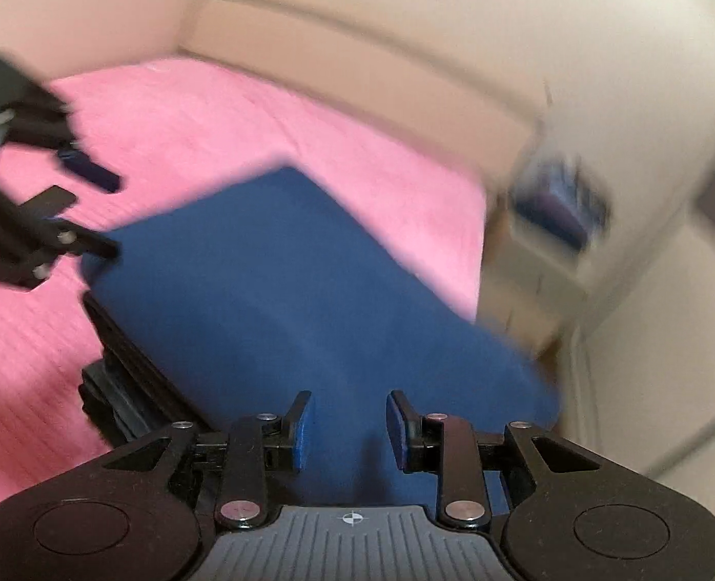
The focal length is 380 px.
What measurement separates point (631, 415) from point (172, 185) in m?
1.485

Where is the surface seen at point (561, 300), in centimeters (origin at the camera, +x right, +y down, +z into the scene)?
(79.0, 3.1, 132.9)

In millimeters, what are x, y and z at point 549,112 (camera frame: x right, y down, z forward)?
(714, -673, 1188)

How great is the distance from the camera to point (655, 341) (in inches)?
41.70

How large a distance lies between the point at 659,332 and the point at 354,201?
1171 mm

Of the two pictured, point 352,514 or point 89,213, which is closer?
point 352,514

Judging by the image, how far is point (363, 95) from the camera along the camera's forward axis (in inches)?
51.83

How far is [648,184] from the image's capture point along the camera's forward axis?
1.200 m

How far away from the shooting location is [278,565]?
43 millimetres

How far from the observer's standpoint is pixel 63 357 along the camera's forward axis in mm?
313

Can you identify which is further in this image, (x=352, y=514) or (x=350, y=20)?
(x=350, y=20)

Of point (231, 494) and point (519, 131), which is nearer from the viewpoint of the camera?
point (231, 494)

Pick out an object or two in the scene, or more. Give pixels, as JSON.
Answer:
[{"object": "pink blanket", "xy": [200, 123]}, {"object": "blue garment", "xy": [277, 287]}]

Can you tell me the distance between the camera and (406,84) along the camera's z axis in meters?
1.265

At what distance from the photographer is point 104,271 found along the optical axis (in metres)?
0.209

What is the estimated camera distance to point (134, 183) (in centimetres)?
60.9

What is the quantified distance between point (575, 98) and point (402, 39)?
2.237 feet

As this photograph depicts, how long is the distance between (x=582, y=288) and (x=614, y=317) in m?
0.317
